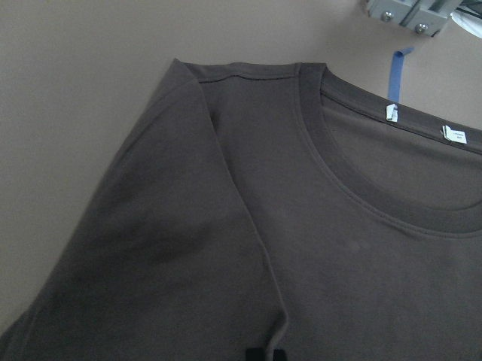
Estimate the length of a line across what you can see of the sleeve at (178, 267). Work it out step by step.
Real span: about 13.2 cm
Edge pixels: (86, 209), (277, 329)
Span in pixels = sqrt((277 - 86)^2 + (329 - 209)^2) = 226 px
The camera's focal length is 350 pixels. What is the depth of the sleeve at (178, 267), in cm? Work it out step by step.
Depth = focal length * real span / span in pixels = 350 * 13.2 / 226 = 20.4 cm
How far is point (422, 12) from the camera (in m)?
0.292
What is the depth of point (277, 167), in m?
0.242
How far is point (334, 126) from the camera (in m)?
0.264
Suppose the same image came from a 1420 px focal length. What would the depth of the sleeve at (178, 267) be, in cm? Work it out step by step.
Depth = focal length * real span / span in pixels = 1420 * 13.2 / 226 = 82.9 cm
